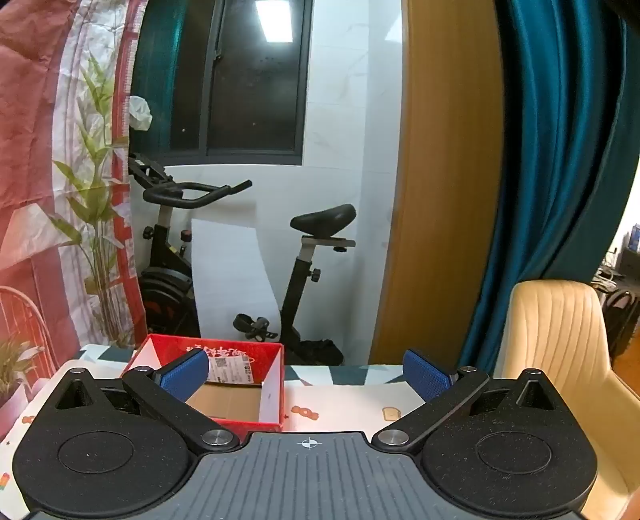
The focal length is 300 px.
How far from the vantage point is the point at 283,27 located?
1147mm

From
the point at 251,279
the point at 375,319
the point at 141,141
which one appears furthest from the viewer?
the point at 141,141

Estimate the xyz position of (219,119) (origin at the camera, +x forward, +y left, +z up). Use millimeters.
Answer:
(1318, 445, 815)

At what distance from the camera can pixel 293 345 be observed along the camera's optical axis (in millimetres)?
1278

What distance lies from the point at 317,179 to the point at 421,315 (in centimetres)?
77.3

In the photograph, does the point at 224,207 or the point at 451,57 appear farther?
the point at 224,207

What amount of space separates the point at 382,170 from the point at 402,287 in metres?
0.42

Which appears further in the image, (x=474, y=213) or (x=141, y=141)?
(x=141, y=141)

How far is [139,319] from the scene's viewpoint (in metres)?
1.03

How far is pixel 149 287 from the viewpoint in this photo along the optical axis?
1137mm

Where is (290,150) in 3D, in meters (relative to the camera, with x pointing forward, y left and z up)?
(1.382, 0.083, 0.641)

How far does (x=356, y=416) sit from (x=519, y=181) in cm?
76.3

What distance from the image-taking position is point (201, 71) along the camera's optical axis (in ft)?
4.06

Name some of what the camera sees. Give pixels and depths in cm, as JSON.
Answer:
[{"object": "red box", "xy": [224, 389], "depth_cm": 63.6}, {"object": "beige chair", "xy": [559, 340], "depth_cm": 49.5}]

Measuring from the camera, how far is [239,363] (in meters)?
0.63

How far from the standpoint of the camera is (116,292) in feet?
2.88

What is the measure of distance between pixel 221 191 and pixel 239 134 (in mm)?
686

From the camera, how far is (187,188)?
118.9 cm
